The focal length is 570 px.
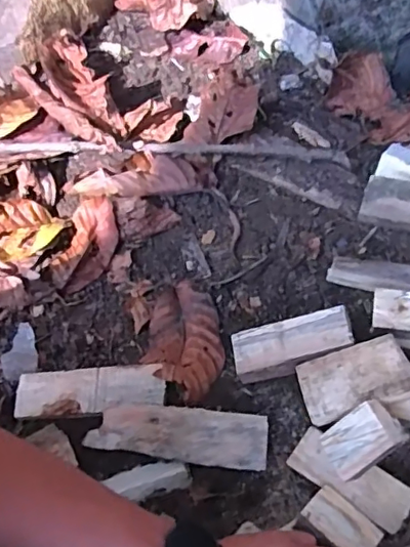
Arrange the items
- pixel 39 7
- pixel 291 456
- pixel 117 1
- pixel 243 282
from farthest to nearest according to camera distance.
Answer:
pixel 117 1
pixel 39 7
pixel 243 282
pixel 291 456

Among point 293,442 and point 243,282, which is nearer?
point 293,442

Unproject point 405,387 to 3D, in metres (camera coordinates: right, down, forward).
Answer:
(0.174, 0.099, 0.491)

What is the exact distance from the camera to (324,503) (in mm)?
480

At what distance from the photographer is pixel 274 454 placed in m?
0.536

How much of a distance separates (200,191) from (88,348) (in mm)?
226

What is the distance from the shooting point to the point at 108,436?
1.791 feet

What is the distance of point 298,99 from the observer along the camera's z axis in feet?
2.387

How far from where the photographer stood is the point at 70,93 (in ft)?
2.416

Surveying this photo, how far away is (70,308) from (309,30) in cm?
44.9

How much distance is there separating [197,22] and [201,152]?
25.4cm

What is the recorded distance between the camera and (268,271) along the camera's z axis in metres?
0.633

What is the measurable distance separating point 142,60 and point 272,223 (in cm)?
32.5

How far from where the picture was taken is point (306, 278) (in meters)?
0.622

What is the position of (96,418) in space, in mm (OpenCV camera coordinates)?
(-107, 144, 568)

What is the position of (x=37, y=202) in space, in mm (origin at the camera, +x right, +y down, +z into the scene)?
(-205, -87, 713)

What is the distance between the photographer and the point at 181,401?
0.552m

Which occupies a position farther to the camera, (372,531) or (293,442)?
(293,442)

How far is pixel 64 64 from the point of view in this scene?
30.33 inches

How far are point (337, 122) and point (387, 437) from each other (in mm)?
396

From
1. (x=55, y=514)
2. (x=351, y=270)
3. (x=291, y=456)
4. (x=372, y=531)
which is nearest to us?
(x=55, y=514)

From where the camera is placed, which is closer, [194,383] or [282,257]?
[194,383]

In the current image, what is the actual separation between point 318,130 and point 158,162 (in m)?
0.202
